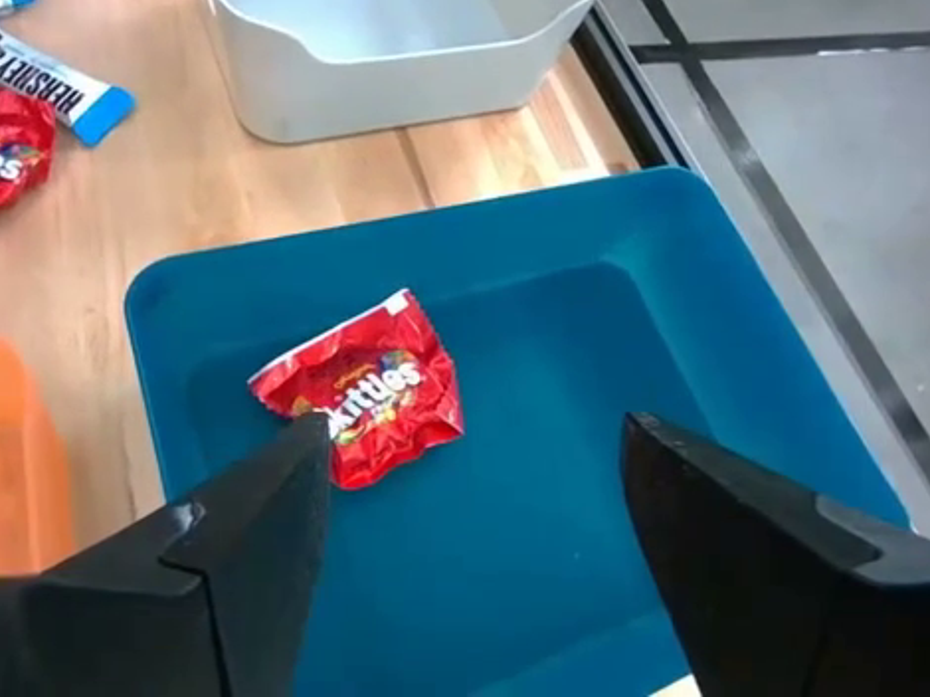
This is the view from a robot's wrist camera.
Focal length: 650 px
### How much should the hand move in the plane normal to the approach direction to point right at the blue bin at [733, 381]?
Shift 13.1 cm right and 7.1 cm down.

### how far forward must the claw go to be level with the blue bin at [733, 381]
The blue bin at [733, 381]: 18.3 cm.

